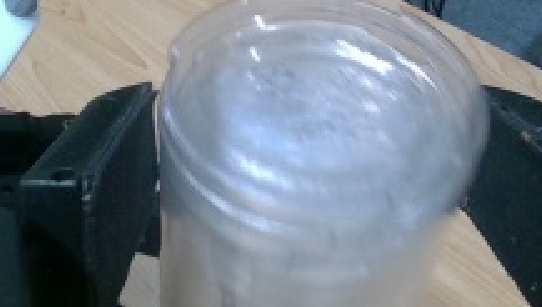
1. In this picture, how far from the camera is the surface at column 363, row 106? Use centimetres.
9.3 cm
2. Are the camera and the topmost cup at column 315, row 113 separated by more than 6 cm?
yes
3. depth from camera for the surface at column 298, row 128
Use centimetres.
8.9 cm
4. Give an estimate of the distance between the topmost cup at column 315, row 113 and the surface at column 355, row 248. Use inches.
0.9 in
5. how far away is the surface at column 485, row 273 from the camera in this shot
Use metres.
0.280 m
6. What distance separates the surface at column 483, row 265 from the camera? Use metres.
0.282 m
